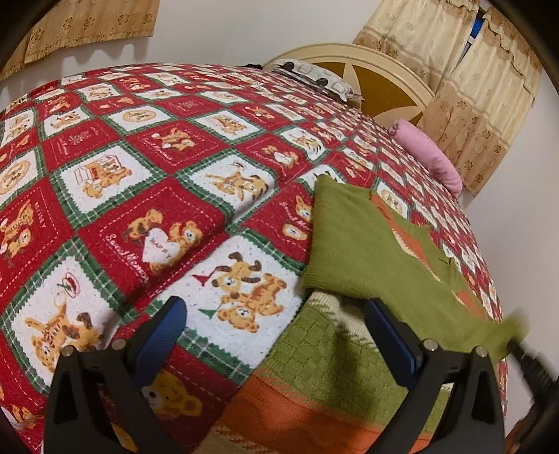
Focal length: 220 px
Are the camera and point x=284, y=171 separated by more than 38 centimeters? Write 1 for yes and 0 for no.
0
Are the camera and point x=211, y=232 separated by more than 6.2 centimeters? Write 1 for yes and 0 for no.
1
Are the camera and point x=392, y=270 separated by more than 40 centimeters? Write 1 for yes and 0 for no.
0
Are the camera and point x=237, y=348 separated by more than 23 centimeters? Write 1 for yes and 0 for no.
0
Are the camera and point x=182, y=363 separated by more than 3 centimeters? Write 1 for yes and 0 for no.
1
